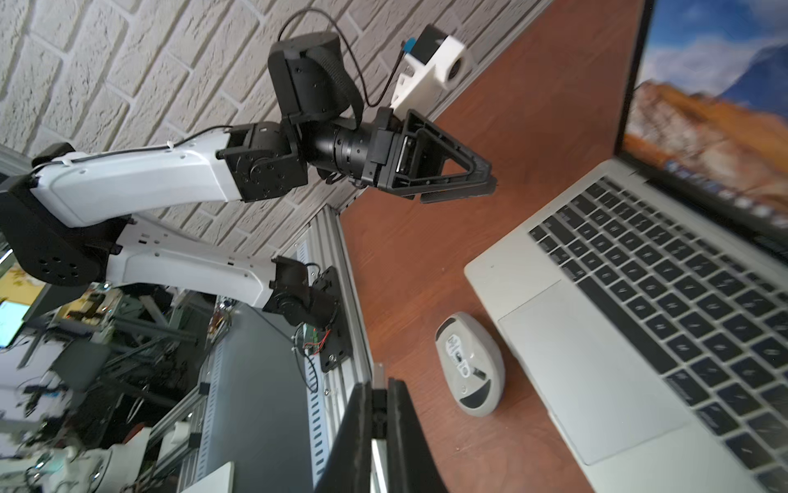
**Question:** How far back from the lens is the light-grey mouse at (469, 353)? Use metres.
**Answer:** about 0.298 m

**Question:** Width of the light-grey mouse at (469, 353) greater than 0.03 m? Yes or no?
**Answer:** yes

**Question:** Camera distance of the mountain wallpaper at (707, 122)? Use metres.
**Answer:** about 0.211 m

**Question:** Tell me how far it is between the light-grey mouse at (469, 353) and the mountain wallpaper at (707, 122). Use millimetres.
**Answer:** about 266 mm

